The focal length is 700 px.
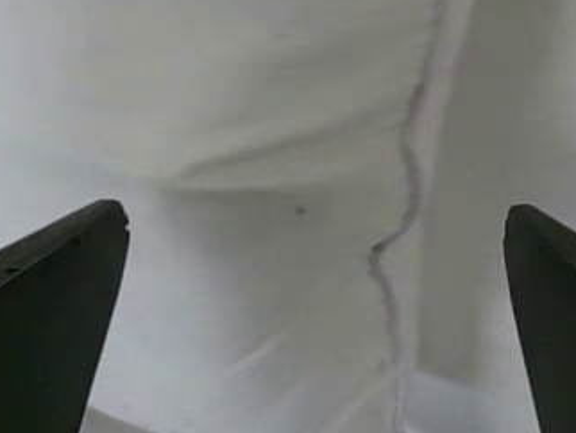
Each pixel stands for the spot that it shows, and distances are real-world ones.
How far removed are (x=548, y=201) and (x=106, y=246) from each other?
7.45 inches

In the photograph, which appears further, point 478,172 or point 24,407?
point 478,172

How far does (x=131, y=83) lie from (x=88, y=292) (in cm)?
21.9

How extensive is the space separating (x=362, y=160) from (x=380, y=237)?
33 millimetres

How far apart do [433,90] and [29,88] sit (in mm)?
215

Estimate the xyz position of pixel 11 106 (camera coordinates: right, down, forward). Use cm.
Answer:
(-14.7, -5.9, 38.1)

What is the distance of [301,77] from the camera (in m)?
0.290

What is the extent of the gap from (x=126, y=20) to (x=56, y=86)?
5.8 cm

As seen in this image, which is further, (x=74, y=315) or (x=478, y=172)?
(x=478, y=172)

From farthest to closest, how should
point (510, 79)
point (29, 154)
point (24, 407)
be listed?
point (29, 154) → point (510, 79) → point (24, 407)

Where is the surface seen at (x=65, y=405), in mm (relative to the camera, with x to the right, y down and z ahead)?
(-37, 31, 126)

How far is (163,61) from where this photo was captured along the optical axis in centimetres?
32.3

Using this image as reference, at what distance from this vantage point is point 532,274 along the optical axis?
0.128 metres

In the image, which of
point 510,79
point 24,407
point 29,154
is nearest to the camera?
point 24,407

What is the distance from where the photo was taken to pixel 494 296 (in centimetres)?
29.3

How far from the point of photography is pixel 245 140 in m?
0.298

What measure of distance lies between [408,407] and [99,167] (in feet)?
0.607

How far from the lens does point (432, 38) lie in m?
0.274

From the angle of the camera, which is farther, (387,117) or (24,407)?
(387,117)

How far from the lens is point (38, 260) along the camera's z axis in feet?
0.366

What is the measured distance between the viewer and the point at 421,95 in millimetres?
284

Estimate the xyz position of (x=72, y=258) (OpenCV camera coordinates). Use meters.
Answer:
(-0.037, 0.007, 0.125)

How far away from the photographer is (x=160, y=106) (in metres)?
0.325
